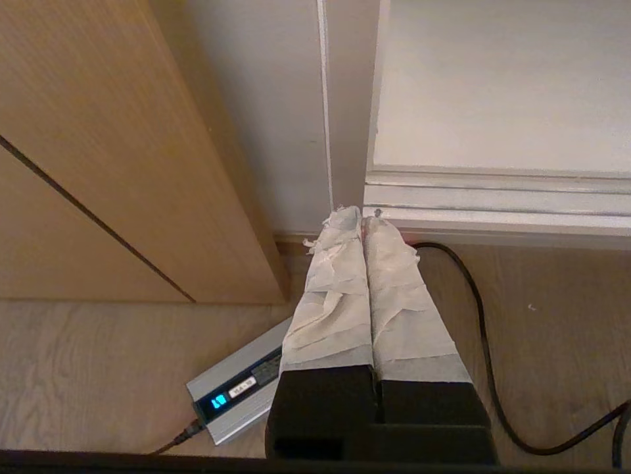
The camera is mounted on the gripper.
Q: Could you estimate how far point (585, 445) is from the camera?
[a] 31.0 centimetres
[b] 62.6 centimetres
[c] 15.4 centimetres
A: b
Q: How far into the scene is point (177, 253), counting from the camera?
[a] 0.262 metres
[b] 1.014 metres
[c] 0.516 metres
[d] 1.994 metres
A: c
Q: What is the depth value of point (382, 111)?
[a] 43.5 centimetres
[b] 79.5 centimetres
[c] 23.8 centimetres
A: b
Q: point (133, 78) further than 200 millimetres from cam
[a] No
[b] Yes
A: b
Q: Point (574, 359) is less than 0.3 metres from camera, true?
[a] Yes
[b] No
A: b
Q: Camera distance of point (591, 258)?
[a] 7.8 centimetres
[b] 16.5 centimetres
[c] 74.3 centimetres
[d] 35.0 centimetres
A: c
